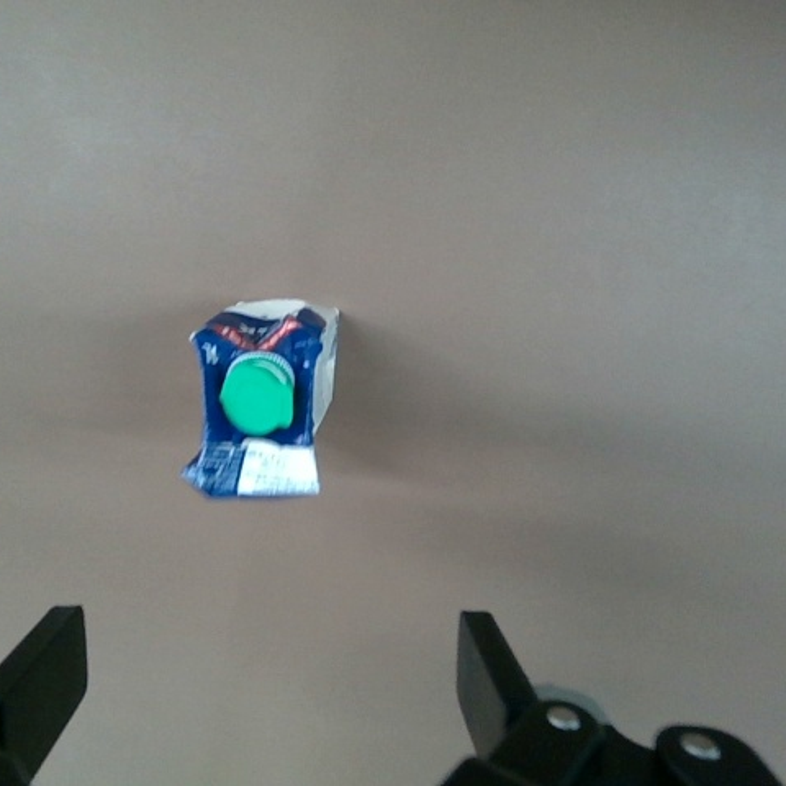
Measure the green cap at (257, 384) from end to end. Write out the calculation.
Real size ≈ 3.6 cm
Opposite edges: (257, 352), (257, 436)
Apparent size = 436 - 352 = 84 px
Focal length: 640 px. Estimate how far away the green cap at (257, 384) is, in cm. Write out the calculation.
Distance from the camera = focal length * real size / apparent size = 640 * 3.6 / 84 = 27.4 cm
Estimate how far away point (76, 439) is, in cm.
48.8
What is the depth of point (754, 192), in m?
0.428
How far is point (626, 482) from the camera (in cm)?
47.6
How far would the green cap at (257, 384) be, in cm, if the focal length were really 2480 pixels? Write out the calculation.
Distance from the camera = focal length * real size / apparent size = 2480 * 3.6 / 84 = 106.3 cm
